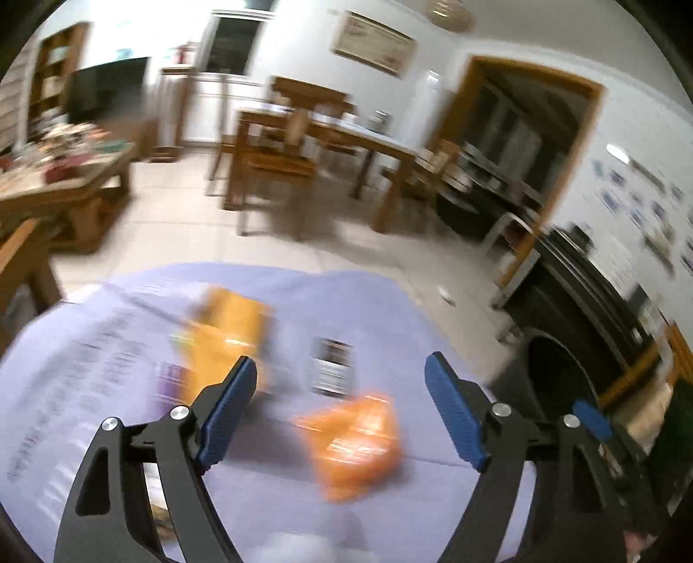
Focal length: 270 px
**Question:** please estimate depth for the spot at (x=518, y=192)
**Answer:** approximately 353.7 centimetres

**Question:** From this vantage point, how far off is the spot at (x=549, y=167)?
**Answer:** approximately 332.3 centimetres

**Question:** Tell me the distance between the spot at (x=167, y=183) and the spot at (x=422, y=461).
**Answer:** approximately 251.1 centimetres

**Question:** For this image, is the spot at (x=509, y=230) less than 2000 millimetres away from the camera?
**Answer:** no

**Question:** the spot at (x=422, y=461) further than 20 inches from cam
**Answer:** no

